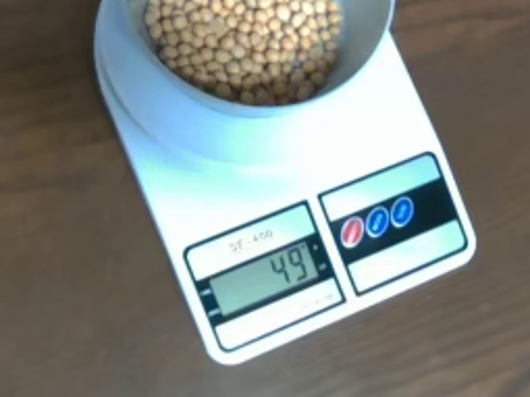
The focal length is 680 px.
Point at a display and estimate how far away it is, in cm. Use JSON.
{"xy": [281, 271], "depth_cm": 33.8}
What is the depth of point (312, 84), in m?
0.324
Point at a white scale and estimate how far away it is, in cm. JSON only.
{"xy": [304, 202], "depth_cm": 34.0}
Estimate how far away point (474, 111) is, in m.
0.386
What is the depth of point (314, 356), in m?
0.351
